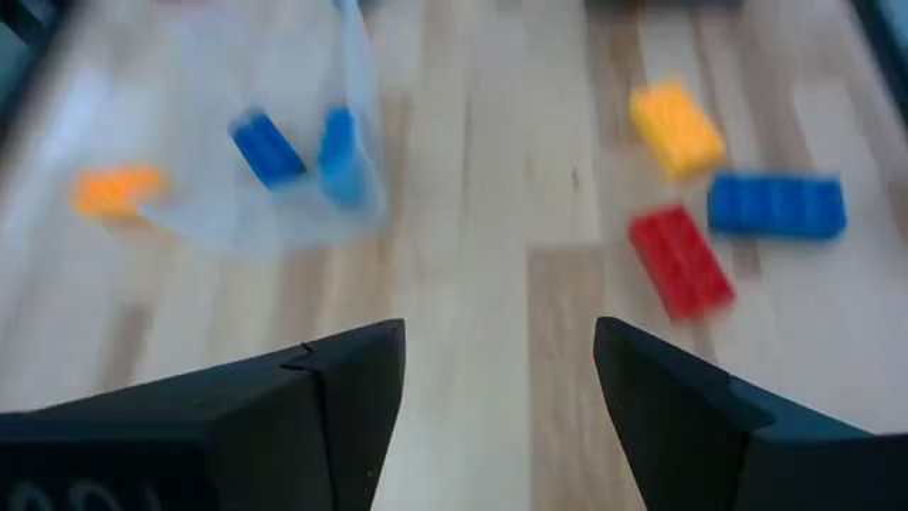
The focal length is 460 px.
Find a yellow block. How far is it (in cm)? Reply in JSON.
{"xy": [678, 132], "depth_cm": 28.9}
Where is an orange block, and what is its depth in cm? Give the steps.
Position in the image: (115, 189)
Edges: (118, 168), (118, 219)
Size in the image = 219 - 168 = 51 px
True size ~ 4.2 cm
Distance from the camera = focal length * true size / size in the image = 460 * 4.2 / 51 = 37.9 cm
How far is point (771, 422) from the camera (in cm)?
5.9
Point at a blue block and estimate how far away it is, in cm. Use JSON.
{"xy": [763, 205], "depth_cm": 26.2}
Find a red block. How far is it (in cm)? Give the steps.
Position in the image: (695, 290)
Edges: (655, 211), (705, 313)
Size in the image = sqrt((705 - 655)**2 + (313 - 211)**2) = 114 px
True size ~ 6.5 cm
Distance from the camera = focal length * true size / size in the image = 460 * 6.5 / 114 = 26.2 cm
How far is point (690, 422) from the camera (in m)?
0.070
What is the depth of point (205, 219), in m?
0.359
